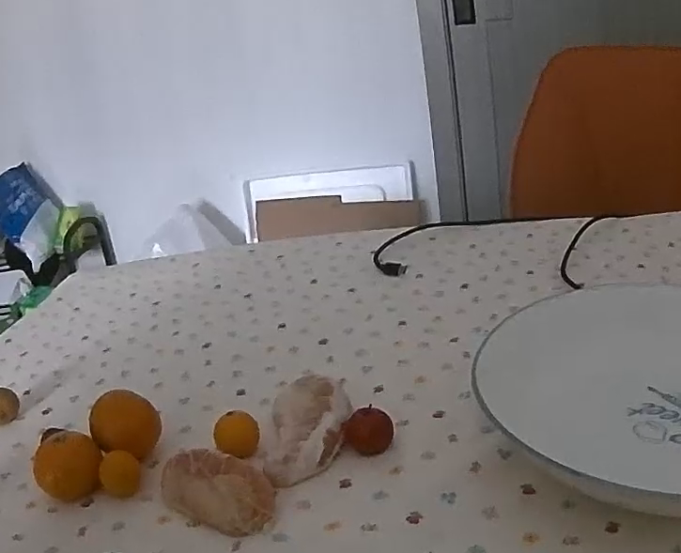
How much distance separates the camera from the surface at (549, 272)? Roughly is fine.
Roughly 54 cm from the viewpoint.
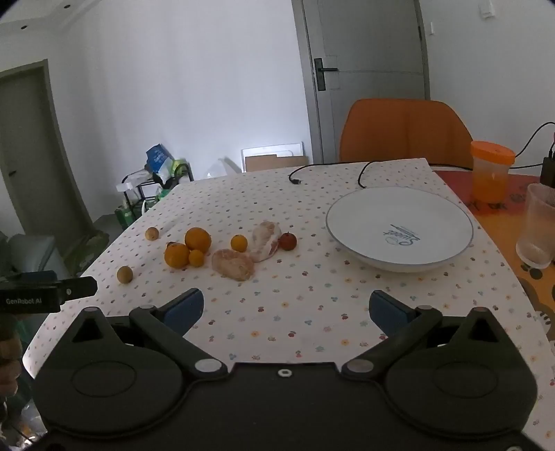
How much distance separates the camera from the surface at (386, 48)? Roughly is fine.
Roughly 133 cm from the viewpoint.
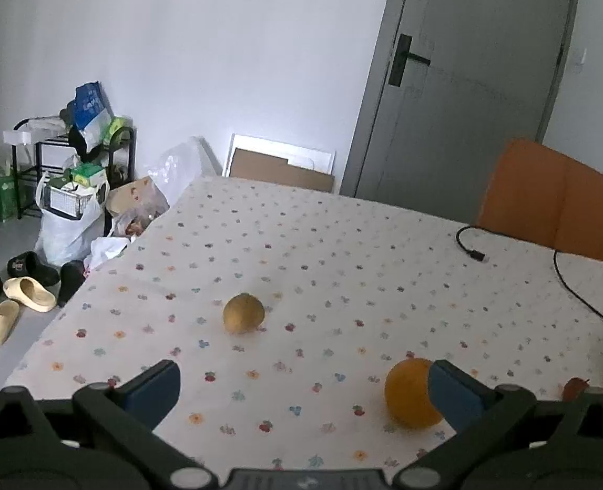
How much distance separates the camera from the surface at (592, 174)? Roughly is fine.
Roughly 73 cm from the viewpoint.
